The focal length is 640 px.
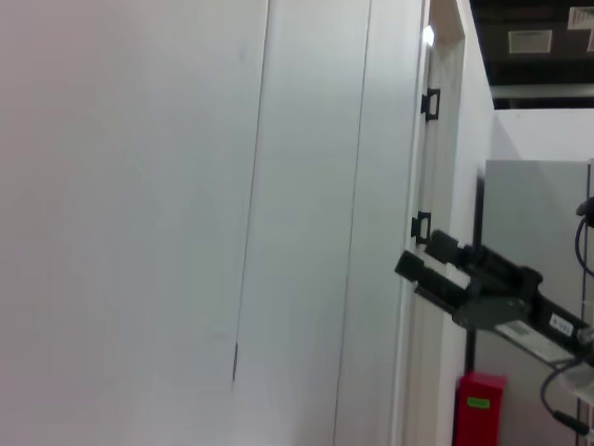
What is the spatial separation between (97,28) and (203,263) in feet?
0.80

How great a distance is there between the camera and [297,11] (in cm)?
79.0

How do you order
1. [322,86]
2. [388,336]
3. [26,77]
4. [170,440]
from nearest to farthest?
1. [26,77]
2. [170,440]
3. [322,86]
4. [388,336]

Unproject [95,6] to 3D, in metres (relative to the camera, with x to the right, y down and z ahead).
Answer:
(-0.145, -0.156, 0.466)

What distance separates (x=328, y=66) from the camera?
893mm

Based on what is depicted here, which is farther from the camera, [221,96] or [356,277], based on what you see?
[356,277]

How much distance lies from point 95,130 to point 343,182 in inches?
22.04

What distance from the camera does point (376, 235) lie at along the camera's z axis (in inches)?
44.86

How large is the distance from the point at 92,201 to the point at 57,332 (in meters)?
0.10

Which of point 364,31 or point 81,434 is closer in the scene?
point 81,434

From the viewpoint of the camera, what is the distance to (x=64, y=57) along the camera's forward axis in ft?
1.44

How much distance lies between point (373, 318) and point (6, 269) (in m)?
0.82

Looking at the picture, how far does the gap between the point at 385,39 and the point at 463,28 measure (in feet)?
1.64

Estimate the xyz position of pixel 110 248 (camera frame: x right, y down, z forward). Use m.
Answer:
(-0.144, 0.020, 0.496)

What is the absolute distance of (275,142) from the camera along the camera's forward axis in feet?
2.48

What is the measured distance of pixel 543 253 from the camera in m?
1.98

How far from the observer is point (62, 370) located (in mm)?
472

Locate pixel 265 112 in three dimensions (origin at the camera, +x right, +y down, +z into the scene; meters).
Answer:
(-0.035, -0.125, 0.727)

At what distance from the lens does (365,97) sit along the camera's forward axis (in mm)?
1050

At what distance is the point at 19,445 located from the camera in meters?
0.44

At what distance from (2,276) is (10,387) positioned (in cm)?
7.8

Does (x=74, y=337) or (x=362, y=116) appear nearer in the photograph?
(x=74, y=337)

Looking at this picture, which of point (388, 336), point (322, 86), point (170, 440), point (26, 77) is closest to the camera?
point (26, 77)
